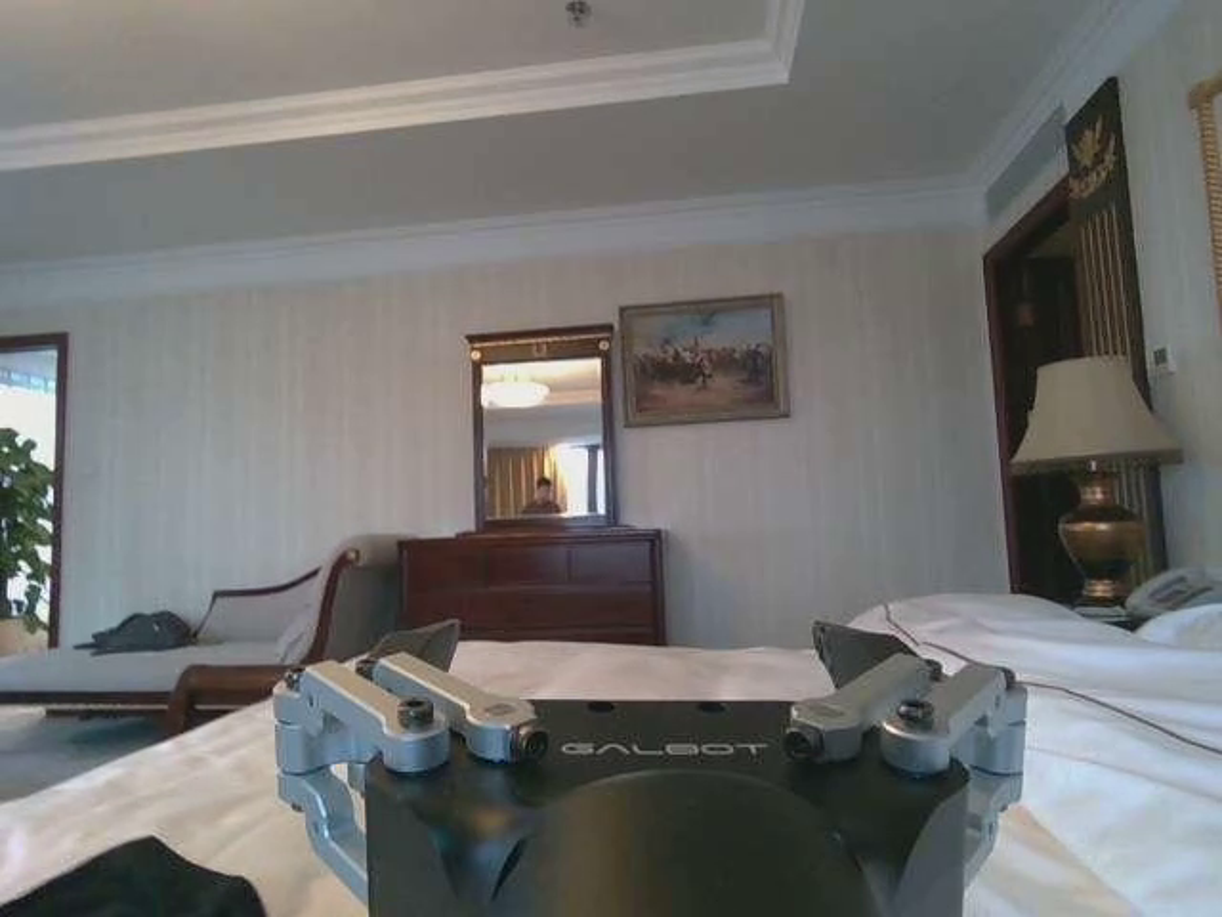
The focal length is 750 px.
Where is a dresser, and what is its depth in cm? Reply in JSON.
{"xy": [531, 583], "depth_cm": 309.7}
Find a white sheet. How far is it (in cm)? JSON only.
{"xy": [197, 791], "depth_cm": 75.3}
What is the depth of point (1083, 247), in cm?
246.5
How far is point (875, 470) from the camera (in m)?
3.38
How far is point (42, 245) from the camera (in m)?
3.71
